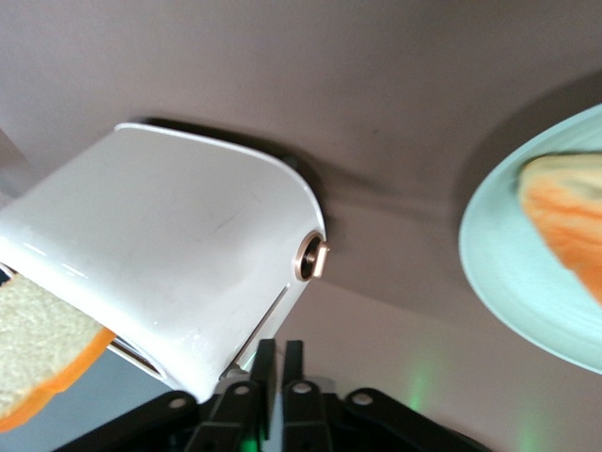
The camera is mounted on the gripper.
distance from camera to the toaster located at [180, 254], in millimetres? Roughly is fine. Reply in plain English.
208 mm, roughly.
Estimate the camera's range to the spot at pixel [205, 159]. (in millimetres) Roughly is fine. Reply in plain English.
Close to 265 mm.
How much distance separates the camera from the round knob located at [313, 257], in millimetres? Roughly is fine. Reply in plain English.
I'd estimate 271 mm.
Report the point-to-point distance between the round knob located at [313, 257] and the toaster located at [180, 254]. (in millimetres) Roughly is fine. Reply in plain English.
Around 101 mm, point to point.
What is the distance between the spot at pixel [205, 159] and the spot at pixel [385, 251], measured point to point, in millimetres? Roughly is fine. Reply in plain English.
Best guess: 158 mm.
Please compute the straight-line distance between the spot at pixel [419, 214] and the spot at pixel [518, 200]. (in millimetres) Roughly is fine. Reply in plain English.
It's about 68 mm.
